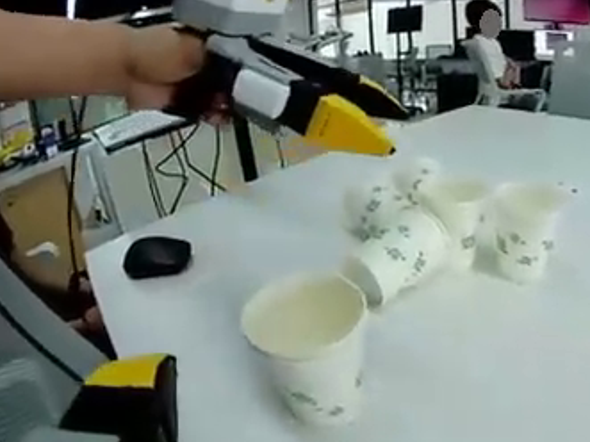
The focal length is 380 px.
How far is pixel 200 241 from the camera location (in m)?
0.525

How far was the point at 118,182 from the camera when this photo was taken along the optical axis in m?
1.741

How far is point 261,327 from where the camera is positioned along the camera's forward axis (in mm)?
221

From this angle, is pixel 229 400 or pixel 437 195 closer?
pixel 229 400

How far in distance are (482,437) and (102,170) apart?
6.173 ft

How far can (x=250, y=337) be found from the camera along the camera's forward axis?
207 millimetres

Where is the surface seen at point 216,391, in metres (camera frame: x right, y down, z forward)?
(-0.069, 0.136, 0.278)

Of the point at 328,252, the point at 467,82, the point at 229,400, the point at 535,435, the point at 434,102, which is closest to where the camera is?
the point at 535,435

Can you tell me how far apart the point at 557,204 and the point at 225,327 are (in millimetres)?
333

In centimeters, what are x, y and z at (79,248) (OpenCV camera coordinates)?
(-108.2, 15.9, 164.2)

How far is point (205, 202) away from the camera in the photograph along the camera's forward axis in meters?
0.660

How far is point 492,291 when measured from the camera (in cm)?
31.9

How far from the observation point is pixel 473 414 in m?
0.211

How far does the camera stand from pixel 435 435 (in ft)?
0.673

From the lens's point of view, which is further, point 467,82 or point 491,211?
point 467,82

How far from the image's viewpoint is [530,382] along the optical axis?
0.216 m

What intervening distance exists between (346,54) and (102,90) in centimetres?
543.5

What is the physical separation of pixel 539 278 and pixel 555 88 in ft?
4.443

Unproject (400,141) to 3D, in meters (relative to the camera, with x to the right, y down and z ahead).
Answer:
(0.240, -0.182, 0.826)

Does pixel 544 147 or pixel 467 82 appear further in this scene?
pixel 467 82

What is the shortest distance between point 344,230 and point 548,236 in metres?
0.257

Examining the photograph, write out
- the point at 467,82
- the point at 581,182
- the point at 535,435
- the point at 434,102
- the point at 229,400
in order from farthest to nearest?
the point at 434,102
the point at 467,82
the point at 581,182
the point at 229,400
the point at 535,435

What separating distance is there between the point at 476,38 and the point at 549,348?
2221 millimetres
